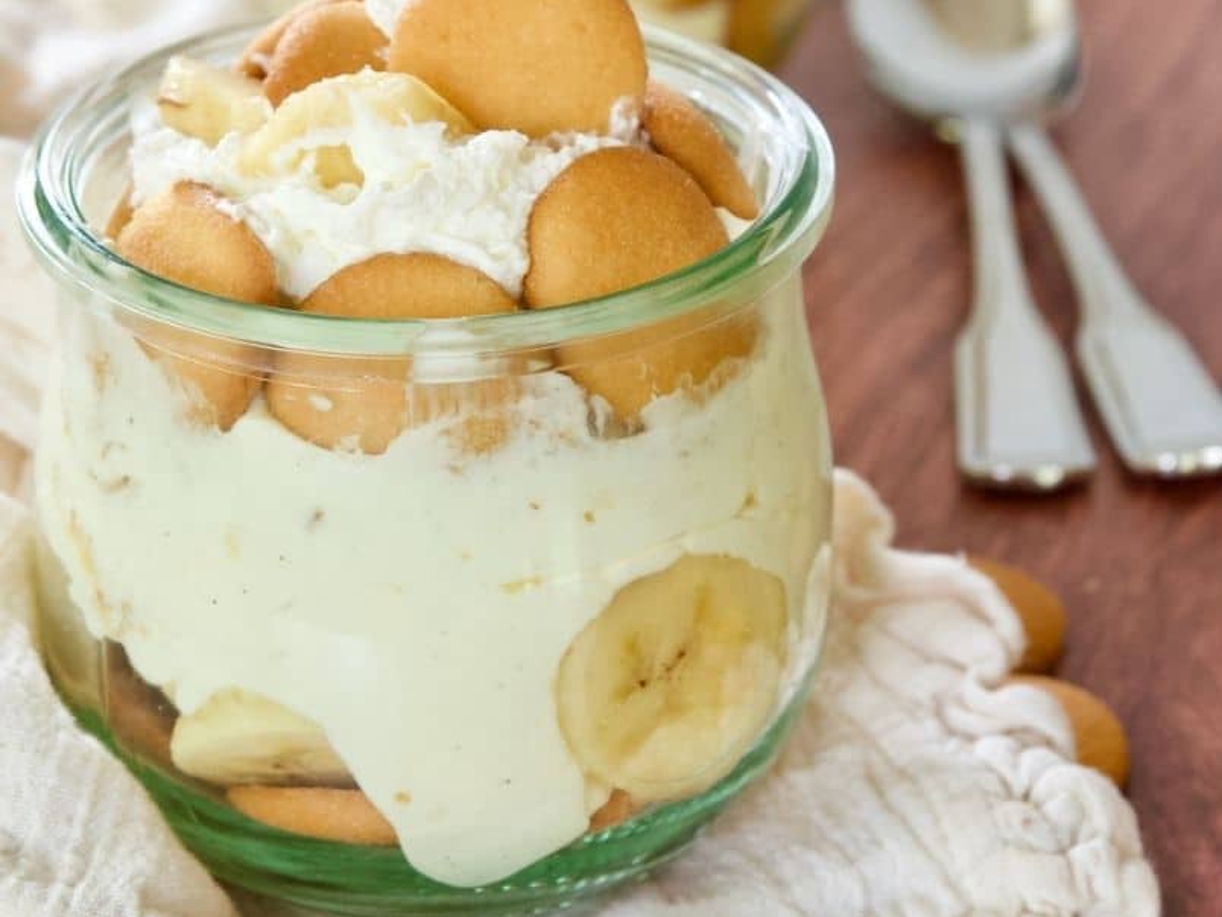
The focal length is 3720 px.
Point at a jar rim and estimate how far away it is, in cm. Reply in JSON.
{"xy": [438, 336], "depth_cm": 43.9}
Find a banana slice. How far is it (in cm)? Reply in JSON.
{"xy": [675, 677], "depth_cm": 46.7}
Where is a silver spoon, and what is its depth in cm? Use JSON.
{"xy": [979, 87], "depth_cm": 74.0}
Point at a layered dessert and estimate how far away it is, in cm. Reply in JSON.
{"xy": [438, 435], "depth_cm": 44.6}
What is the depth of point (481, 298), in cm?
45.0
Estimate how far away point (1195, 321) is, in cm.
65.8
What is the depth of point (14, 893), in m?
0.458
